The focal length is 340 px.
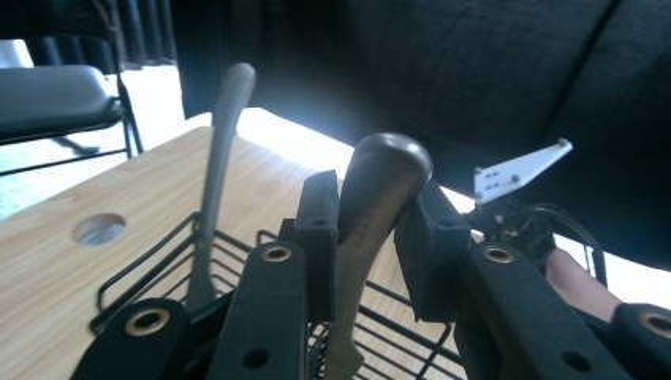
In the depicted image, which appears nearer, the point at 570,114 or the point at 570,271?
the point at 570,271

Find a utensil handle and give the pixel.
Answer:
(379,197)

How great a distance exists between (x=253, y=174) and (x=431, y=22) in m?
0.877

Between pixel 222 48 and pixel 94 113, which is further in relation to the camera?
pixel 222 48

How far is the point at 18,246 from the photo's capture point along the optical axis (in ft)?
1.092

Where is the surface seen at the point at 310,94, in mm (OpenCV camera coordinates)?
(-103, -400, 1427)

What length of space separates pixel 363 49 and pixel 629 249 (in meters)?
1.078

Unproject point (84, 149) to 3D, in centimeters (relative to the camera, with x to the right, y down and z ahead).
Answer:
(-104.3, -17.0, 141.6)

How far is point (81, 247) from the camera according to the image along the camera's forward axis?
0.343 metres

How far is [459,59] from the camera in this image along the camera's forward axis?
3.500 feet

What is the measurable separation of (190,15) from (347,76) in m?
0.598

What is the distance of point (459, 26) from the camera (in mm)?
1028

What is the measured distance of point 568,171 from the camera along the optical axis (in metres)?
1.043

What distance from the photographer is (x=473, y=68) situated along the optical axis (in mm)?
1057

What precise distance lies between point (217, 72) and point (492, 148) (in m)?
1.072

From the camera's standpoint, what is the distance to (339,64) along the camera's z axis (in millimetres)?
1293

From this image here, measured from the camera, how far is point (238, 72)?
0.666 feet

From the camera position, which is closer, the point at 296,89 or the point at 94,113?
the point at 94,113
